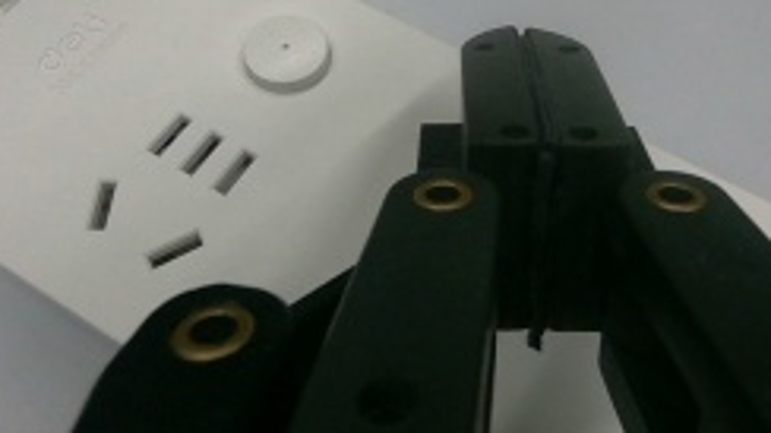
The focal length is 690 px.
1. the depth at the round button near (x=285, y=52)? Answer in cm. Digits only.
11.5
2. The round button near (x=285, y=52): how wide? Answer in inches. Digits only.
0.6
